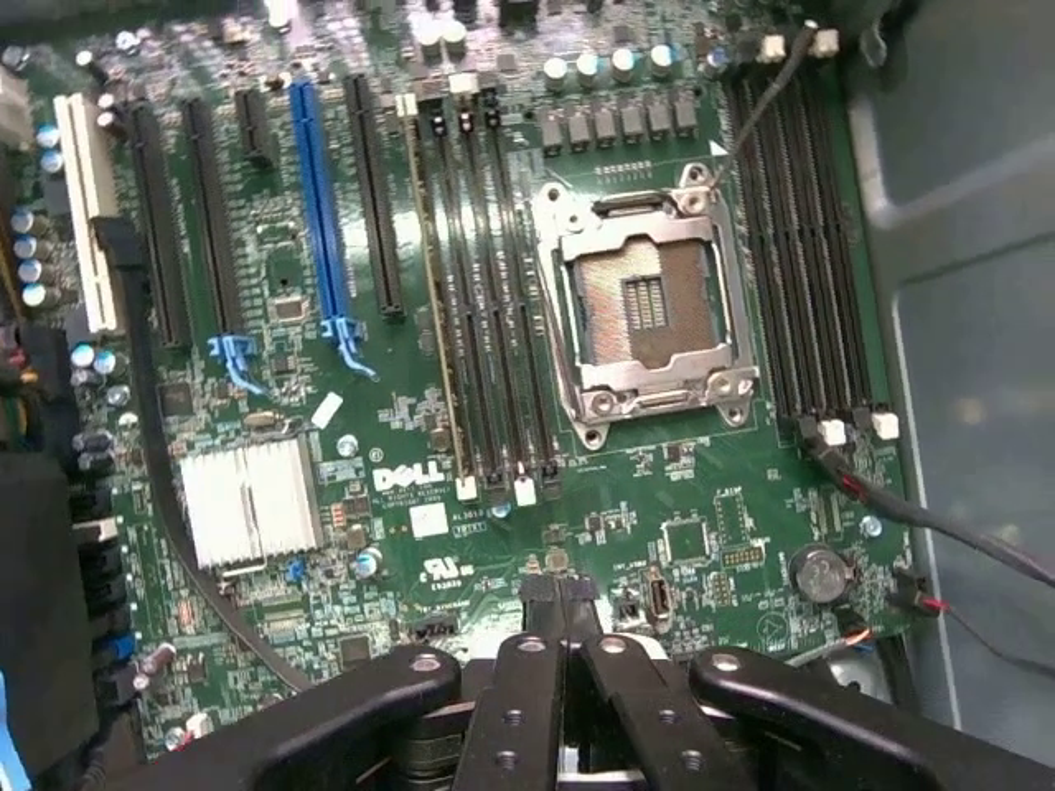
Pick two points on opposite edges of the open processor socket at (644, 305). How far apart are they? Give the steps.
Actual size ≈ 8.4 cm
Edge pixels: (627, 193), (662, 412)
Apparent size = √((662 − 627)² + (412 − 193)²) = 222 px
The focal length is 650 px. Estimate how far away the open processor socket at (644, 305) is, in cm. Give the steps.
Depth = focal length × actual size / apparent size = 650 × 8.4 / 222 = 24.6 cm
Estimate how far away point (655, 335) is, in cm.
24.8
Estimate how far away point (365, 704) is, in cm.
8.9
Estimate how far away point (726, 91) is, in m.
0.250
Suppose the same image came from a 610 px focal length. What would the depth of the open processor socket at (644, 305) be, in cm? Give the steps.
Depth = focal length × actual size / apparent size = 610 × 8.4 / 222 = 23.1 cm
